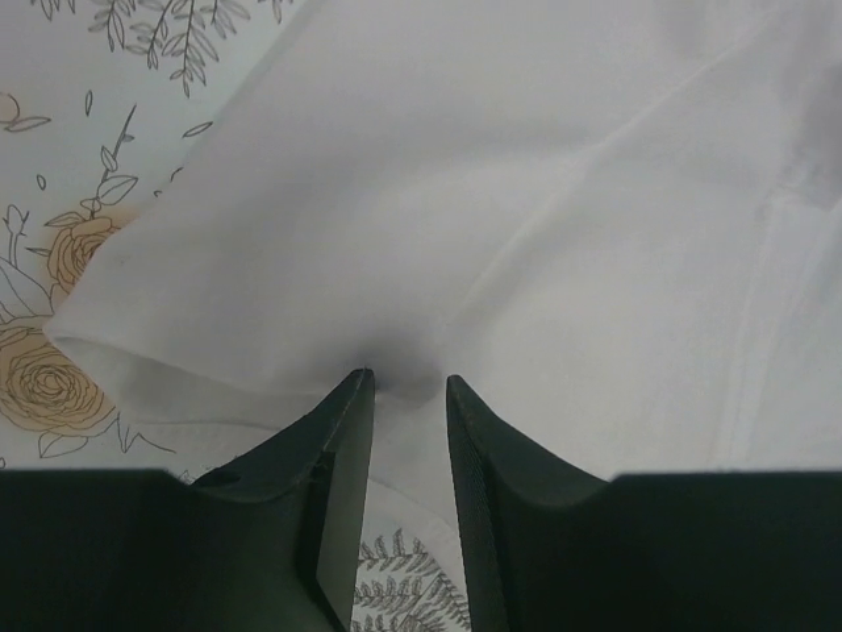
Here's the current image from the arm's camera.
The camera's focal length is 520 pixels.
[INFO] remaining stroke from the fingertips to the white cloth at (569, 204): 4.9 cm
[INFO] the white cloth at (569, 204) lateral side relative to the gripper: Right
